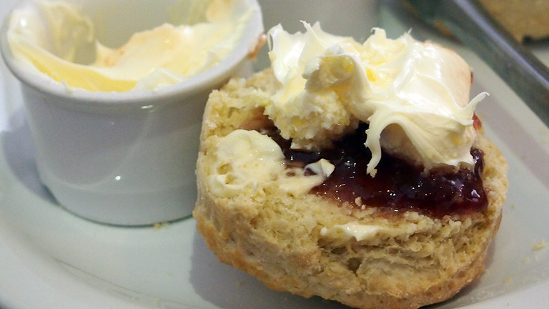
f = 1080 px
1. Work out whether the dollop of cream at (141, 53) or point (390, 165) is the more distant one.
the dollop of cream at (141, 53)
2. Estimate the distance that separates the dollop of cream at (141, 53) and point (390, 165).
7.7 cm
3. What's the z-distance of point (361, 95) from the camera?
23.3 cm
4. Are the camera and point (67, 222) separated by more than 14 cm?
yes
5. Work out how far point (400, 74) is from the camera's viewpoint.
24.1 cm
